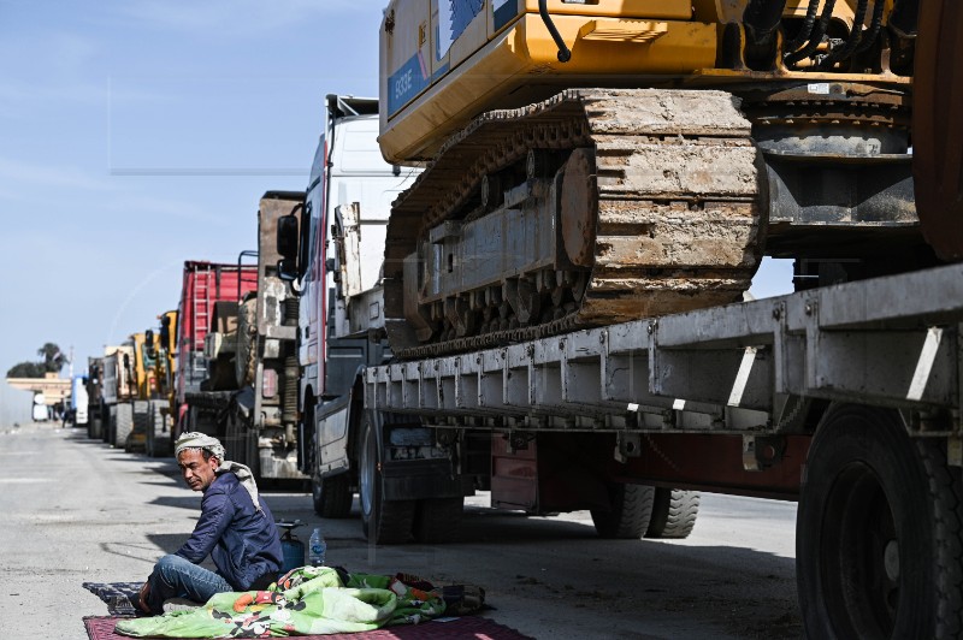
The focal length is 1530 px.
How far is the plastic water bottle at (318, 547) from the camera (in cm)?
852.3
